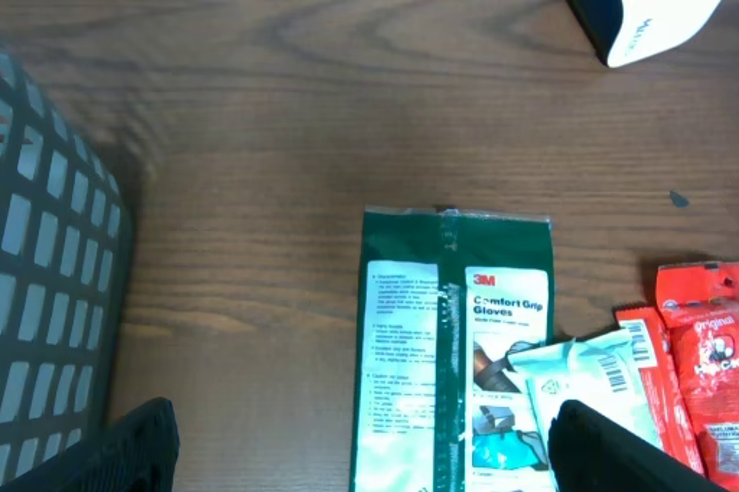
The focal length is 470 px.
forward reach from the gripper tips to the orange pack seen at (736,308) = 19.0 cm
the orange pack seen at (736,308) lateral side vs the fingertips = right
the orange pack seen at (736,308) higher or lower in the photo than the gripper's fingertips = higher
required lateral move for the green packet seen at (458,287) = right
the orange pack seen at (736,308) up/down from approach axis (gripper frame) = down: 9.1 cm
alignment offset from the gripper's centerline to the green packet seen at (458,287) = right: 6.9 cm and down: 9.1 cm
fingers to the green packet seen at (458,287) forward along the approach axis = 21.8 cm
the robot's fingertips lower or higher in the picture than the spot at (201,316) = lower
